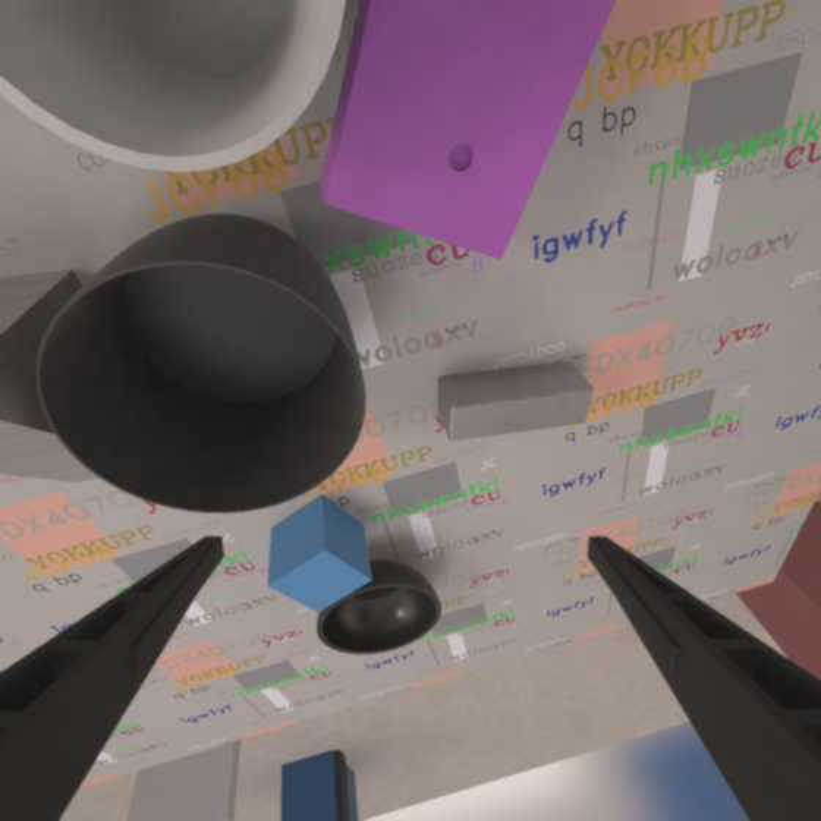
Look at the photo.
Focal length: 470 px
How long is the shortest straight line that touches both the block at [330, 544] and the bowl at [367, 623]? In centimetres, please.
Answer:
1
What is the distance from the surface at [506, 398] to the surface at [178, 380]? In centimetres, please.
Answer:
16
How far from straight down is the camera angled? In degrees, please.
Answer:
38
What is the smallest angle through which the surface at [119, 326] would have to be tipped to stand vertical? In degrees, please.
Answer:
9
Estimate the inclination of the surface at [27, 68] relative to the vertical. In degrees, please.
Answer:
8
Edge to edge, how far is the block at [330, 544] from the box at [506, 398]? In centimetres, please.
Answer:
9
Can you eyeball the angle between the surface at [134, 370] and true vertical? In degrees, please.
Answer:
8
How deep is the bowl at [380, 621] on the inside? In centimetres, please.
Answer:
3
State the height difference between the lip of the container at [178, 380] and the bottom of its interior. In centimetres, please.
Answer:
7
